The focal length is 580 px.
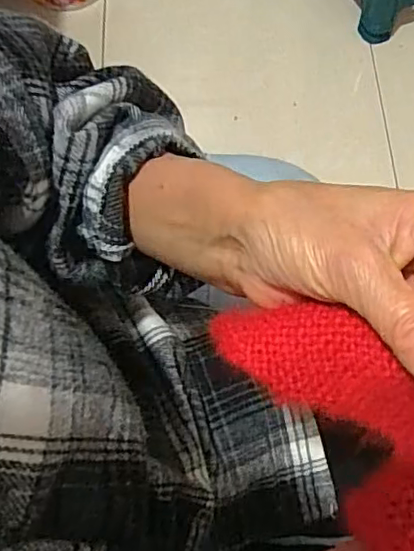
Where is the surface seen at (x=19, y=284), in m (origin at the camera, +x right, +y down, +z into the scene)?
(-0.074, 0.002, 0.250)

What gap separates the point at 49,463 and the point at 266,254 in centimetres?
12.1

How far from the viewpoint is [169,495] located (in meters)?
0.36

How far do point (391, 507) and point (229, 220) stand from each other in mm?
117

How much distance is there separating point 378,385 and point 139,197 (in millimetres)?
151

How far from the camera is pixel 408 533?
0.17 meters

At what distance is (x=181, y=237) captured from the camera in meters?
0.27

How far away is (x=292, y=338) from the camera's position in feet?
0.70

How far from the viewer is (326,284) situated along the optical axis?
7.74 inches

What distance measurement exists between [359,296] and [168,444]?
0.26 meters

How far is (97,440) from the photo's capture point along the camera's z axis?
27.5cm

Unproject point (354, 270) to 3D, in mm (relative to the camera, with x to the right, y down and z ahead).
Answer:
(50, -2, 188)

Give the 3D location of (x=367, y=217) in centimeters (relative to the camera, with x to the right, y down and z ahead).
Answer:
(6.0, -2.2, 20.4)

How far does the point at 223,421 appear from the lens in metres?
0.46

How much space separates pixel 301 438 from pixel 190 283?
0.19m

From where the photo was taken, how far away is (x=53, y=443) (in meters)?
0.25

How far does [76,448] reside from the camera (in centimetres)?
26.1
